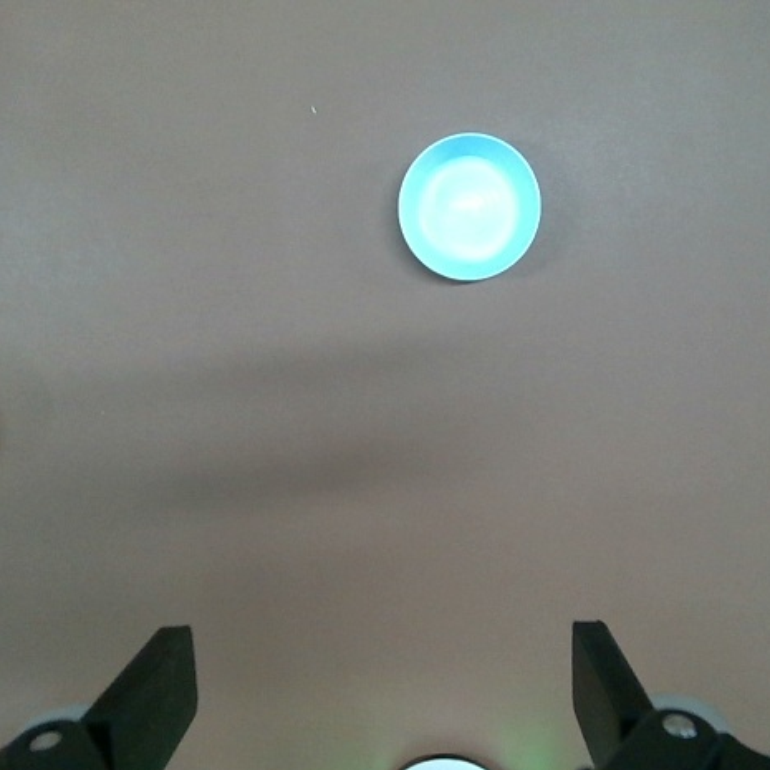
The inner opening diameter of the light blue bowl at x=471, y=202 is 11 cm.
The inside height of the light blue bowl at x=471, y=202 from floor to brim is 2 cm.
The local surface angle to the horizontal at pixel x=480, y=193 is 1 degree.
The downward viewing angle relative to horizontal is 77 degrees.
